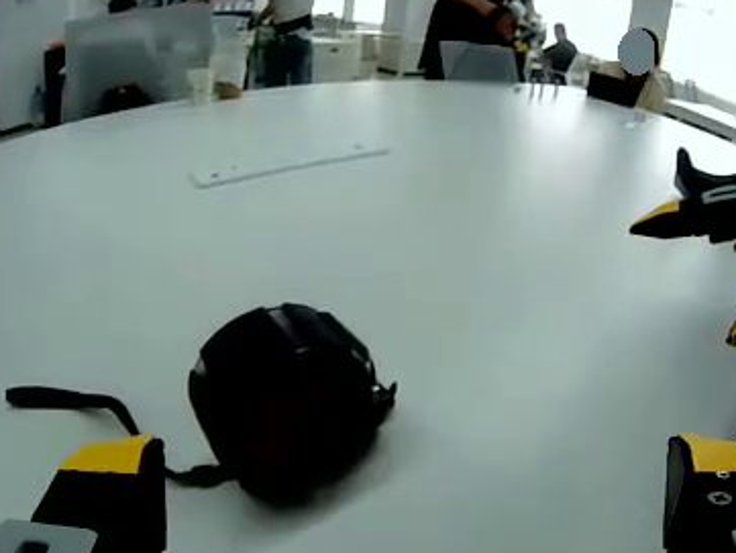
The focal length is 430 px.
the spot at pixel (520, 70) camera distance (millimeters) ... 1541
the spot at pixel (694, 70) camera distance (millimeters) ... 3420
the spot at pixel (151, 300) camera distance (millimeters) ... 325
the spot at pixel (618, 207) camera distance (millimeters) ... 538
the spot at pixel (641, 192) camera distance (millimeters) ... 600
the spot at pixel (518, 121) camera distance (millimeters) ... 932
